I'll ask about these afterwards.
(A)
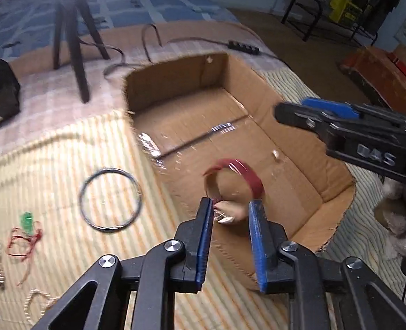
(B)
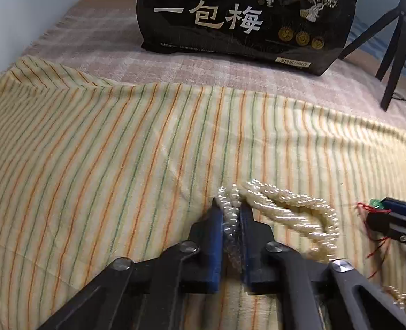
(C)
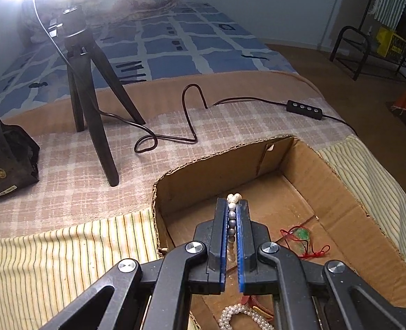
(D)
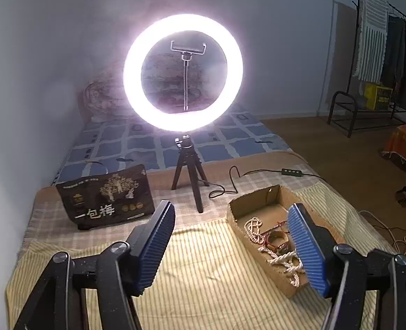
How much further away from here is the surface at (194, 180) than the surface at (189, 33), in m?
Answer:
Approx. 0.184 m
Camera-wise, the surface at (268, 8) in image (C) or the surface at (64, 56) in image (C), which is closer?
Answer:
The surface at (64, 56) in image (C)
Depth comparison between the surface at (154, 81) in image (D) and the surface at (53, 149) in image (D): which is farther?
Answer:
The surface at (154, 81) in image (D)
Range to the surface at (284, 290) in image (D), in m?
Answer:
Approx. 0.347 m
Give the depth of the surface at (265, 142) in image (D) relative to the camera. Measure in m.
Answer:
Approx. 0.925 m
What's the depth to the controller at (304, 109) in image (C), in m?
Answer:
Approx. 0.344 m
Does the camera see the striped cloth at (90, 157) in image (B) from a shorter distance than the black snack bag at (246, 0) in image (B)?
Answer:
Yes
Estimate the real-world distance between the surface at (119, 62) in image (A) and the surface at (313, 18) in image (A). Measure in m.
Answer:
Approx. 2.454 m
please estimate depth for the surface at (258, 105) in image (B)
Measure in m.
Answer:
Approx. 0.174 m
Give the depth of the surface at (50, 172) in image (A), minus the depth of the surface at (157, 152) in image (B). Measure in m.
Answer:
0.068 m
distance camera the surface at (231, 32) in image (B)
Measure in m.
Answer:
Approx. 0.189 m
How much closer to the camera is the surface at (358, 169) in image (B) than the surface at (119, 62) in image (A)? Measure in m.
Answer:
0.175 m
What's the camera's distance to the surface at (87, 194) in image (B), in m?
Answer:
Approx. 0.117 m
